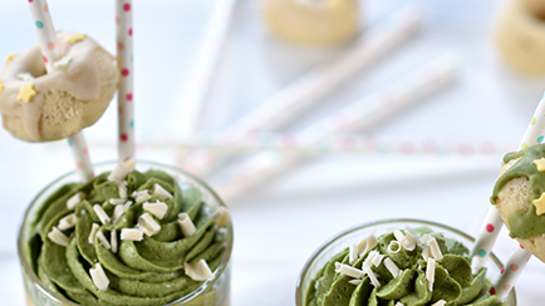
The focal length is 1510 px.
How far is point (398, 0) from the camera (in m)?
0.844
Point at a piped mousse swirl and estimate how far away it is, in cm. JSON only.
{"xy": [127, 248], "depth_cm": 53.1}
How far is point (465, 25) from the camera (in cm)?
82.4
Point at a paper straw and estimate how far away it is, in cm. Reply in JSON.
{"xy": [344, 123], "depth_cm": 74.9}
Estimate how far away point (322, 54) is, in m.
0.801
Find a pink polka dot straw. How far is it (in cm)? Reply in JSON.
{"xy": [536, 129], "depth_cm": 49.0}
